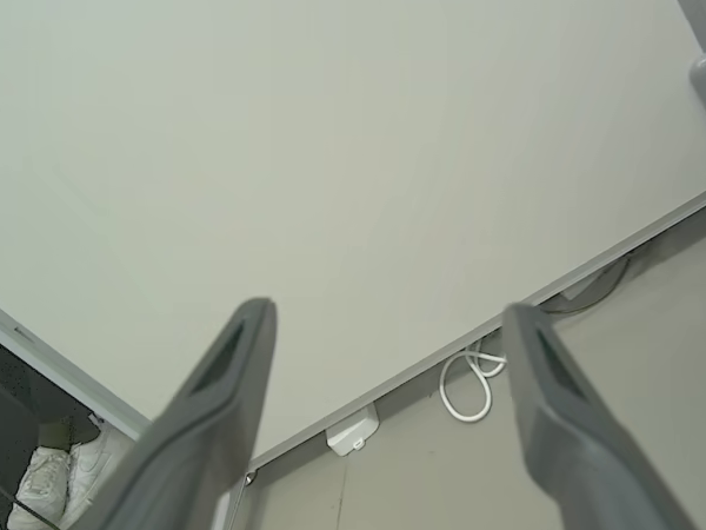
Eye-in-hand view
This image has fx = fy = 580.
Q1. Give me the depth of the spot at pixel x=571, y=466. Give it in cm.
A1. 7.3 centimetres

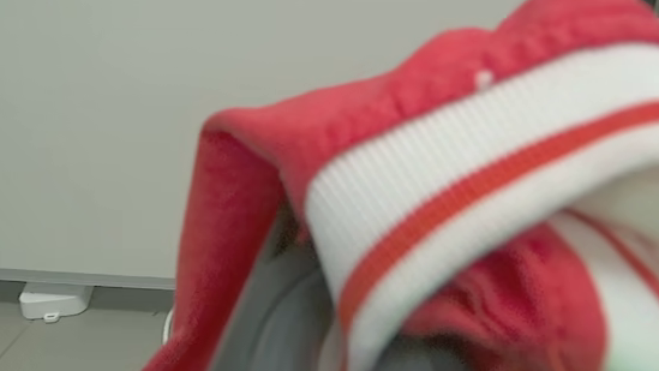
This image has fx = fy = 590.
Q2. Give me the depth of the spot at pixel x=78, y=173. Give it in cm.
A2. 77.2 centimetres

